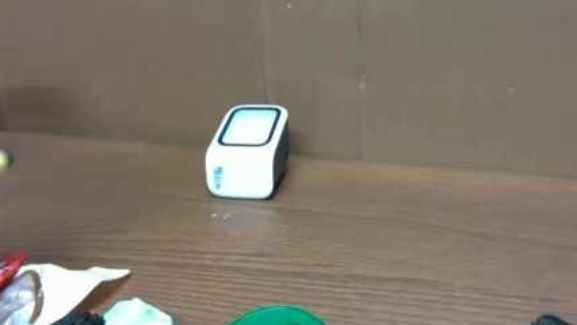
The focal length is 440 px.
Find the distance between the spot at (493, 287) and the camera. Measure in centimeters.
37.1
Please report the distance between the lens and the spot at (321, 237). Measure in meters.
0.469
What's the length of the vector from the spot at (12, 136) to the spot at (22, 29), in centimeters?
20.9
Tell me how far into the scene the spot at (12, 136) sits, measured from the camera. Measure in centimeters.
90.5
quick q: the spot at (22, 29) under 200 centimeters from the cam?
Yes.
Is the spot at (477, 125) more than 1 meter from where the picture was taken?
No.
